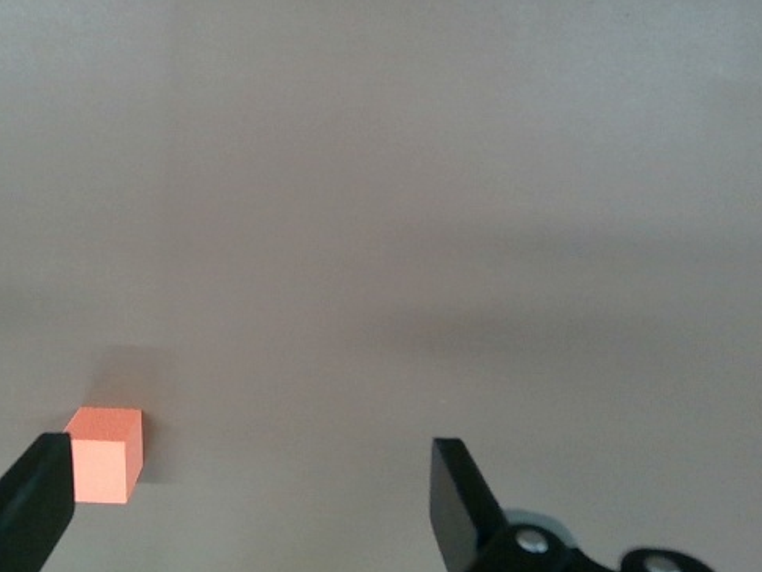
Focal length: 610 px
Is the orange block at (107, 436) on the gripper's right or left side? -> left
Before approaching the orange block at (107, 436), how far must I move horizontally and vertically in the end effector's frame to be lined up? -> 6.2 in to the left, then 6.8 in down
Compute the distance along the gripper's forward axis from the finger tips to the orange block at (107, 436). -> 14.5 in
